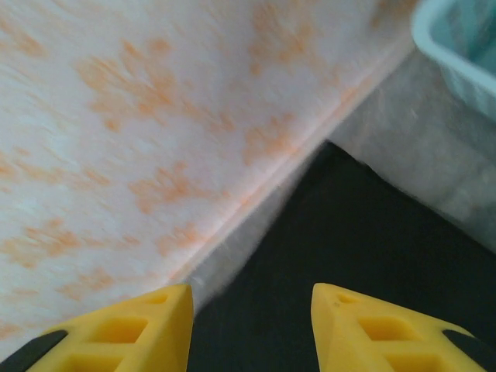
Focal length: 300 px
Prompt: Could you tell me the side and height adjustment to line the gripper up with the pale basket seen at x=457, y=39?
Response: right 11.3 cm, then up 7.1 cm

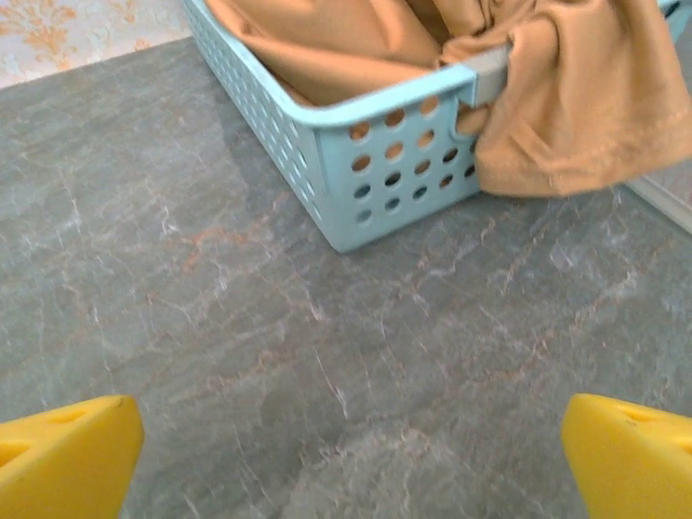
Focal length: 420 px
Prompt: Could you tell me the side and height adjustment to line the gripper up with the basket seen at x=378, y=151?
Response: right 1.0 cm, then up 3.8 cm

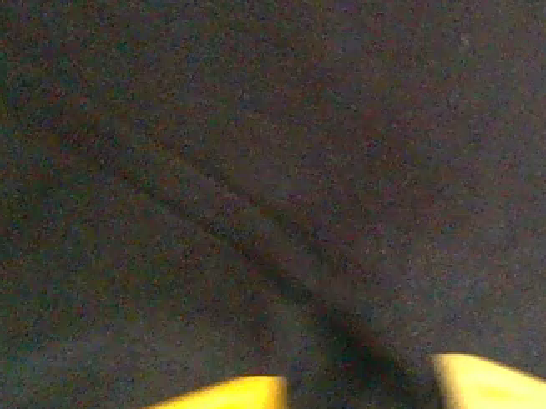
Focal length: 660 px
Prompt: Could you tell me the side and height adjustment to line the gripper up with the black t-shirt seen at x=371, y=47?
Response: right 0.3 cm, then up 3.7 cm

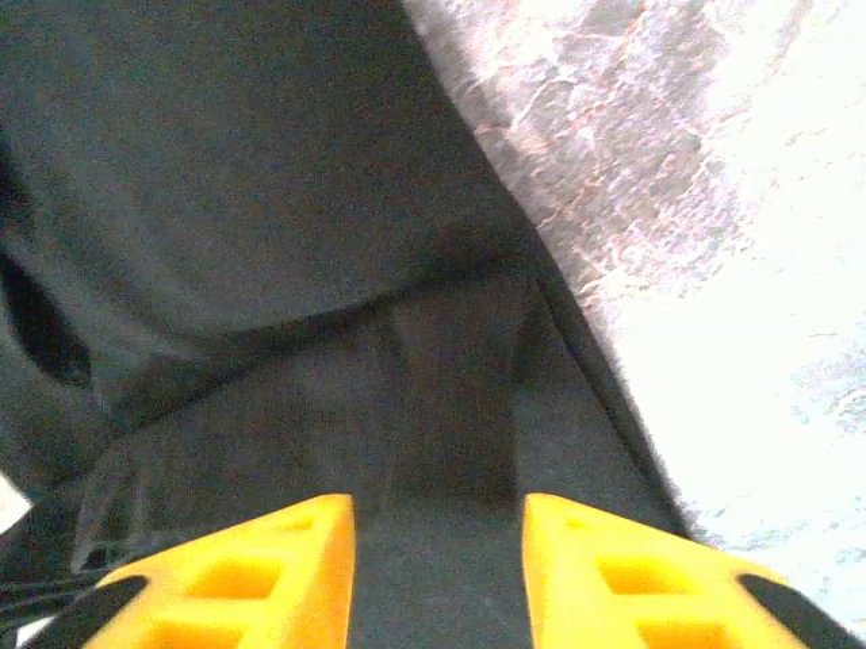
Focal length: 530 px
Prompt: Could you tell me the side and height adjustment to line the gripper up with the shirt seen at x=338, y=217?
Response: left 2.3 cm, then up 4.0 cm

